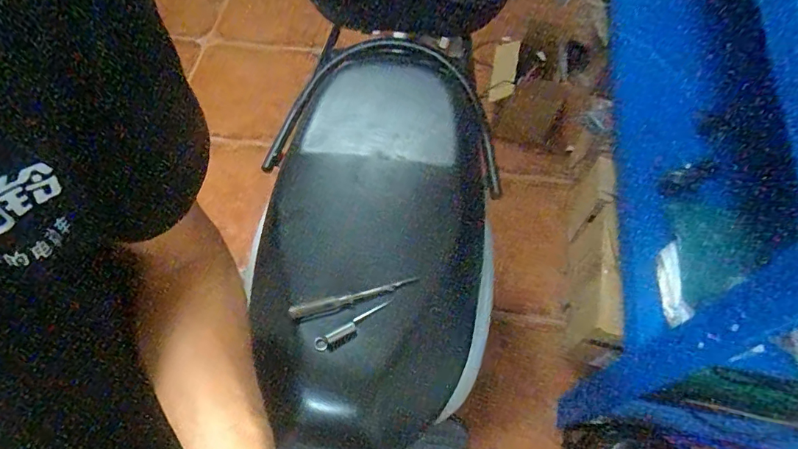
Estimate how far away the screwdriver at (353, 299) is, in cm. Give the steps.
Opposite edges: (287, 312), (417, 281)
True size parallel to the image plane ≈ 16.8 cm
Size in the image = √((417 − 287)² + (312 − 281)²) = 134 px
Focal length ≈ 480 px
Distance = focal length × true size / size in the image = 480 × 16.8 / 134 = 60.2 cm
